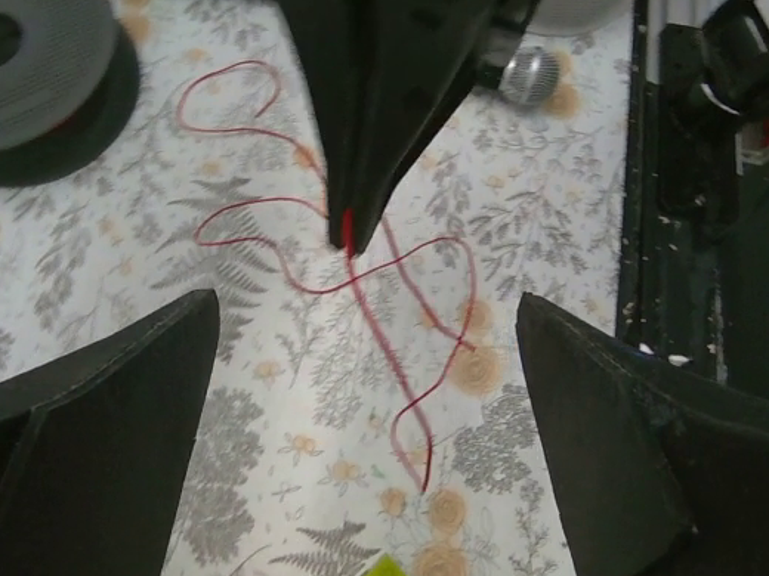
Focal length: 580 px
- Does the spool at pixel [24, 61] appear somewhere other than right of the photo's centre?
A. yes
B. no
- A
- Compared with panning left, does panning the camera right carry more or less chance of the spool blocking the middle of the view?
A. less
B. more
- A
